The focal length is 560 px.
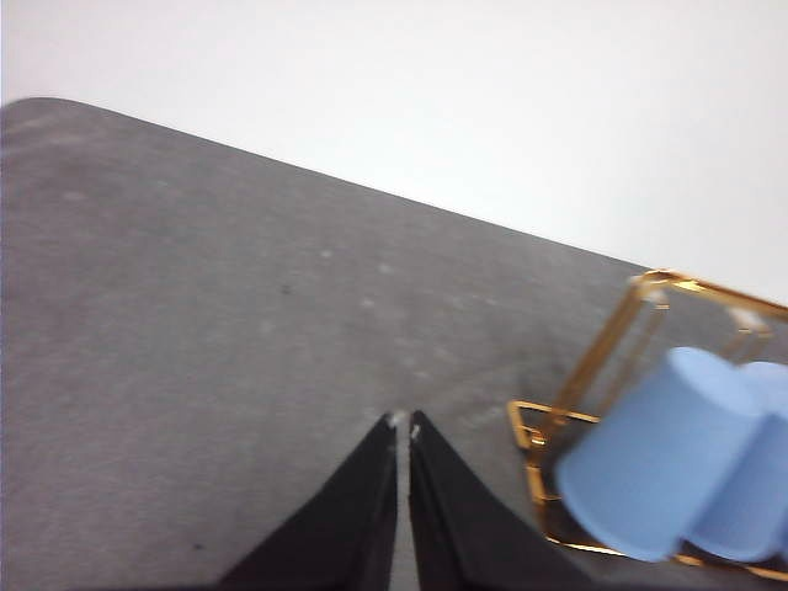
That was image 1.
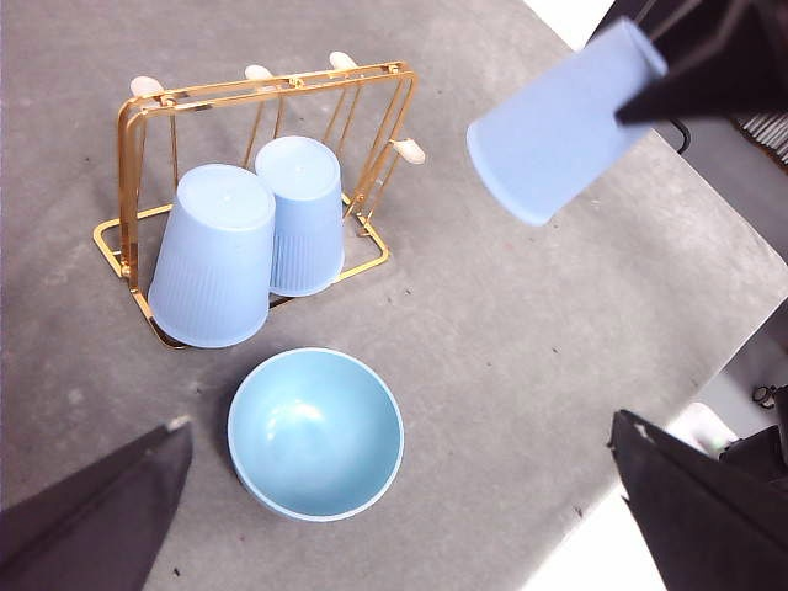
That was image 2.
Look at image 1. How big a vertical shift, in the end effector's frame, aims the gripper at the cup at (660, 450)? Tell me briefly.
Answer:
Shift 11.7 cm down to line up.
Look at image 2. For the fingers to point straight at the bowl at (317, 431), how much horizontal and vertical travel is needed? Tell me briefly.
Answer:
Translate 6.6 cm left and 17.3 cm down.
